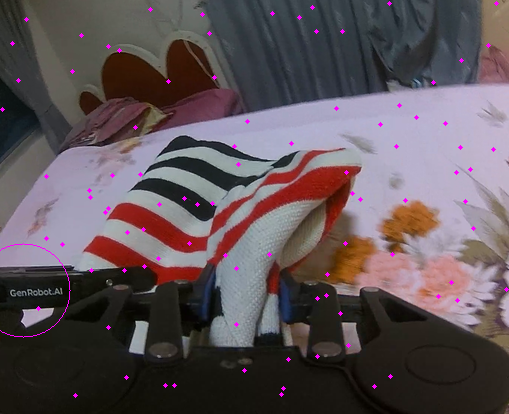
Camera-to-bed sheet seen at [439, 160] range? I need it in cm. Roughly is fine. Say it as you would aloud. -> Twenty-seven centimetres
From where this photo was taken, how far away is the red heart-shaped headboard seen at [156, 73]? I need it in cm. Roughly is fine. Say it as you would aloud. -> One hundred sixty-four centimetres
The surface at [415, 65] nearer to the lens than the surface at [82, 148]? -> No
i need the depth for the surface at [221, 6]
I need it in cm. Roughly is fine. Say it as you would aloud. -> One hundred twenty-one centimetres
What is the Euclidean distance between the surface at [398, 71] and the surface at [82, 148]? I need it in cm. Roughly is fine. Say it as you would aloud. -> One hundred thirty-nine centimetres
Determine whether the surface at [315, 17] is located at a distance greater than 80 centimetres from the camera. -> Yes
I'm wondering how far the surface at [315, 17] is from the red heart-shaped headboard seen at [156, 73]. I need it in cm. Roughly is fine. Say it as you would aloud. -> One hundred nine centimetres
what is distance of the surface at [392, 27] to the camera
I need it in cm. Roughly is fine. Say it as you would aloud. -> One hundred one centimetres
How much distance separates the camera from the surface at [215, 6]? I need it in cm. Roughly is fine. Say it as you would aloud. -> One hundred twenty-one centimetres
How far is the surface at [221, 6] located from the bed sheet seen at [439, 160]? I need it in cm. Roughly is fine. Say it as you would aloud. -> One hundred forty-three centimetres
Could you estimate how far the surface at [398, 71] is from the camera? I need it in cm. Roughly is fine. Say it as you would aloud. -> One hundred eleven centimetres
